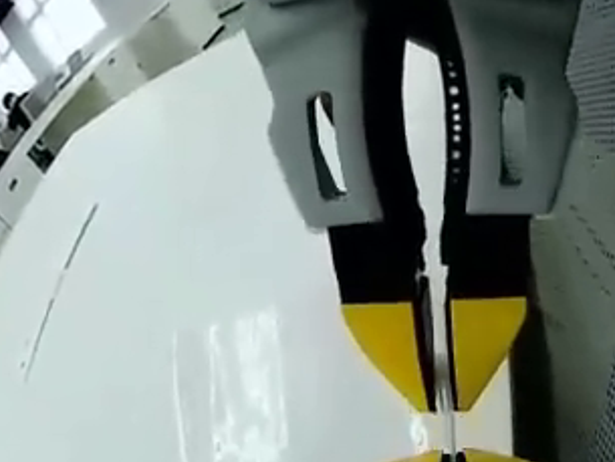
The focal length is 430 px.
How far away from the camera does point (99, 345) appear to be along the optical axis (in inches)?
15.46

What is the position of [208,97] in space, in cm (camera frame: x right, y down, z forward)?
(-16.9, -20.9, 65.8)

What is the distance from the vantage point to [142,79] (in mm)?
3160

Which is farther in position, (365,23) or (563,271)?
(563,271)

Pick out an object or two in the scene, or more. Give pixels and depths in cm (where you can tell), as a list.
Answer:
- resealable bag (448,428)
- glossy white table (154,436): 28.3 cm

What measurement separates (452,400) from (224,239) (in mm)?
281

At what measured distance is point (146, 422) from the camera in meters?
0.30

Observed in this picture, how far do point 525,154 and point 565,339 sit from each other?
13.5 centimetres

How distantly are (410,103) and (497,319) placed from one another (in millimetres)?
299

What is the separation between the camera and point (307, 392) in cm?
24.0

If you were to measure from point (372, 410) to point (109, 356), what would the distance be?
0.921ft

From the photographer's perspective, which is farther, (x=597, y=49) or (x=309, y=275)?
(x=309, y=275)

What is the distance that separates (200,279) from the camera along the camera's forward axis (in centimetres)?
36.1

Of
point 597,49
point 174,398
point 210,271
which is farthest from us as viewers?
point 210,271

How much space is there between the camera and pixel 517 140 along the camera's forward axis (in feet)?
0.31

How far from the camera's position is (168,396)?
29.9 cm

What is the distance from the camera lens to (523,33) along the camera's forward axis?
81 mm

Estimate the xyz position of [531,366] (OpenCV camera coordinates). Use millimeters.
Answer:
(113, 71, 191)
